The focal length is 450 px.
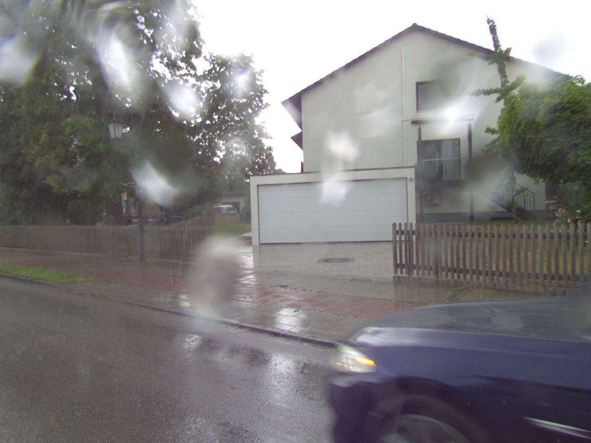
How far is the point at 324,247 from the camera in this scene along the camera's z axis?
16608mm

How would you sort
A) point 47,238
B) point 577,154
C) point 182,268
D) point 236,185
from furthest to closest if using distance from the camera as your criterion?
1. point 236,185
2. point 47,238
3. point 182,268
4. point 577,154

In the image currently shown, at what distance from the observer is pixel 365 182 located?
16.5m

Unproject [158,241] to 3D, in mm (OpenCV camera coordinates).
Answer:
(-4124, 603, 13257)

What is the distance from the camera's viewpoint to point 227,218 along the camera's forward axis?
36457mm

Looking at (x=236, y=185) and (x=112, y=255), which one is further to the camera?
(x=236, y=185)

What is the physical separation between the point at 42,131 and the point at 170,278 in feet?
30.9

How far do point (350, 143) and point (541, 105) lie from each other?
12.2 meters

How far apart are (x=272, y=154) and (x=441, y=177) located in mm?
8221

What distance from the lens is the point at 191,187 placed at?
36.1 m

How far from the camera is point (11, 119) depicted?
21.1 metres

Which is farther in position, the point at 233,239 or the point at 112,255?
the point at 233,239

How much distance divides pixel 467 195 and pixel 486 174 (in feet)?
14.2

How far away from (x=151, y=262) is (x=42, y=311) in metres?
10.5

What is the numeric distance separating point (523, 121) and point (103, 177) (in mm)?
14875

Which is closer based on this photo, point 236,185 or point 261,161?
point 261,161

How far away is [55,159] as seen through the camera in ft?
52.6

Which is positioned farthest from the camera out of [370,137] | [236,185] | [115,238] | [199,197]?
[236,185]

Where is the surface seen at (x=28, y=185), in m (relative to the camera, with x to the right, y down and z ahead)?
(-12.17, -1.60, 19.67)

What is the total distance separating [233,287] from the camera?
8957mm

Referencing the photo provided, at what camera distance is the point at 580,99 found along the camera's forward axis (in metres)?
9.90

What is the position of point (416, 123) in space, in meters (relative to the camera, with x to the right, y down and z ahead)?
(5.32, -4.20, 20.21)

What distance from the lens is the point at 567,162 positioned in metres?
11.1
